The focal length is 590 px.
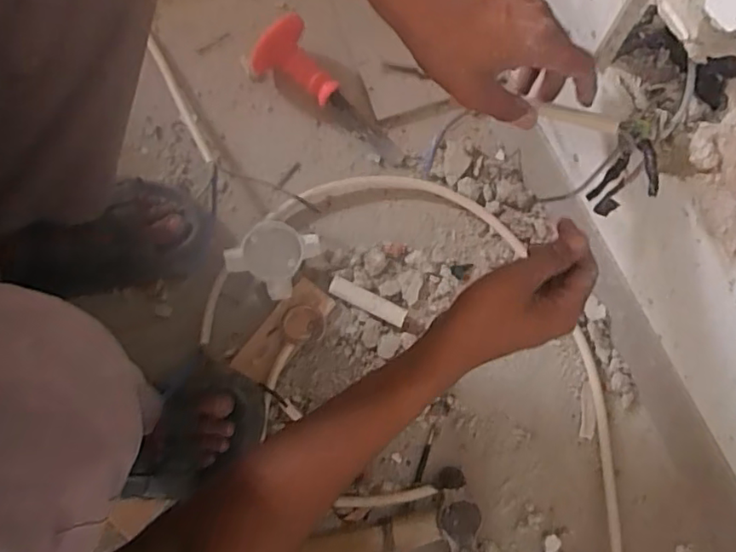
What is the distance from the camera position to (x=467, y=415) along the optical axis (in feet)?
2.032

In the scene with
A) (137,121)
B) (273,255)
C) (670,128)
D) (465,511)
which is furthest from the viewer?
(137,121)

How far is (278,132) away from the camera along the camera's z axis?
27.05 inches

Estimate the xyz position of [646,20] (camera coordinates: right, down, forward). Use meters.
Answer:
(0.184, -0.170, 0.382)

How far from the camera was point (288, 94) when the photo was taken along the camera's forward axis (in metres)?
0.708

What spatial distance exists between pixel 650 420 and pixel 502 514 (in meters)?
0.183

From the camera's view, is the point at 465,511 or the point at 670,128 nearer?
the point at 670,128

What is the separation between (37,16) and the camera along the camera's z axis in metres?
0.331

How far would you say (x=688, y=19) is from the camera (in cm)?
33.7

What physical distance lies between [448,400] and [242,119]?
395 millimetres

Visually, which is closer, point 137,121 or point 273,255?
point 273,255

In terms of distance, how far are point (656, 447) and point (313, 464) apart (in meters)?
0.390

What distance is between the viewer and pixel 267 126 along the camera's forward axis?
2.254 ft

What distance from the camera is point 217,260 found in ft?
2.185

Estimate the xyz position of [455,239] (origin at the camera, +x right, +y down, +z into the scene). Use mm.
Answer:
(99, -41, 661)

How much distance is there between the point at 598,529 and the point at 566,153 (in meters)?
0.378

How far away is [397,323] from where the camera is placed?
0.629 m

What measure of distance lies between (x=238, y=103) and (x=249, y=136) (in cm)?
4.0

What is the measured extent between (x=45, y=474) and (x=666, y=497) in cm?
59.1

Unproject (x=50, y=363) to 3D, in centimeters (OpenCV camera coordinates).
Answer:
(-10.4, 2.9, 19.7)

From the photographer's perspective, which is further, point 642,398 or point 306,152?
point 306,152

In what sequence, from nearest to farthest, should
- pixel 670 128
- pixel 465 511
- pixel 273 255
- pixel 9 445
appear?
pixel 9 445 < pixel 670 128 < pixel 465 511 < pixel 273 255

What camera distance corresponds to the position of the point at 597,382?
620 mm
